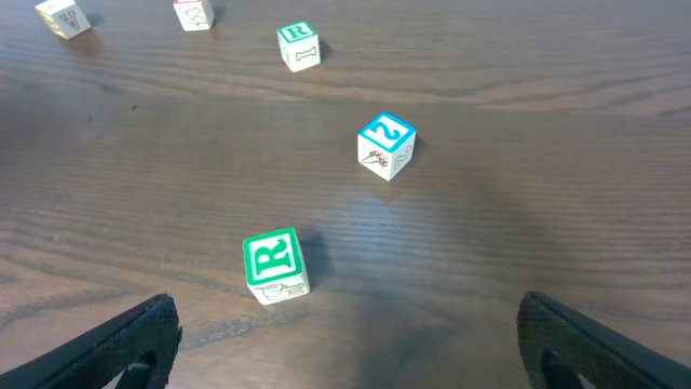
Query: Not the length, the width: how wide is the block at x=274, y=264? Report lengths in millimeters.
Result: 30 millimeters.
